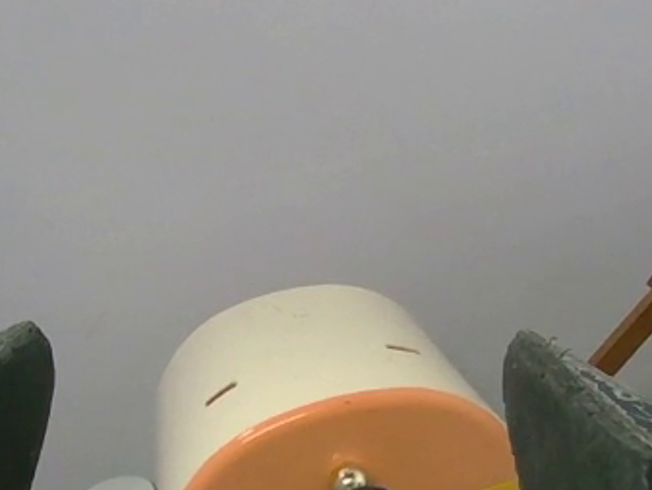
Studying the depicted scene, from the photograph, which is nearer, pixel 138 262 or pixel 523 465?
pixel 523 465

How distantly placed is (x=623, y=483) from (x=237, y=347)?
456mm

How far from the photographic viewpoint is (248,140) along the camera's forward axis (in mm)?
630

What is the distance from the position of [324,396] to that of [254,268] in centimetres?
22.2

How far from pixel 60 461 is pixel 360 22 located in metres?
0.428

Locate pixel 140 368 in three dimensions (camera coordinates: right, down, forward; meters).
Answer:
(-0.151, 0.100, 0.674)

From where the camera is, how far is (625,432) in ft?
0.316

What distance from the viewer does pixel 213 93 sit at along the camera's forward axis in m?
0.614

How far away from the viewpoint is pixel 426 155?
2.160ft

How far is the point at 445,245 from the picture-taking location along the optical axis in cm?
68.6

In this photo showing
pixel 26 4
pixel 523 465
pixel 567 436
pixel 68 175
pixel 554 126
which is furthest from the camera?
pixel 554 126

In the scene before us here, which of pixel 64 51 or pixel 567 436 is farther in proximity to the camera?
pixel 64 51

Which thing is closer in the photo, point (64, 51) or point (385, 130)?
point (64, 51)

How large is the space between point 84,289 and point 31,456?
52.6 centimetres

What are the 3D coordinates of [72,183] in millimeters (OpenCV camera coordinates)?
(-188, -46, 616)

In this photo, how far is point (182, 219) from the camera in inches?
25.22

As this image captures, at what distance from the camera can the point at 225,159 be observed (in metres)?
0.631

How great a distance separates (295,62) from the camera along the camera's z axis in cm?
61.7

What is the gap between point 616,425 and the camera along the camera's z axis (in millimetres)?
99

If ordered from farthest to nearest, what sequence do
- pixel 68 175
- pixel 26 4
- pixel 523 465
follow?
pixel 68 175
pixel 26 4
pixel 523 465

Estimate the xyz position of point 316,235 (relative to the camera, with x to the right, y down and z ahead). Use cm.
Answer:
(-0.8, -0.8, 66.4)

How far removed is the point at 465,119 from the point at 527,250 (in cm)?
12.7

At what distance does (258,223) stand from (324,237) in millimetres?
54
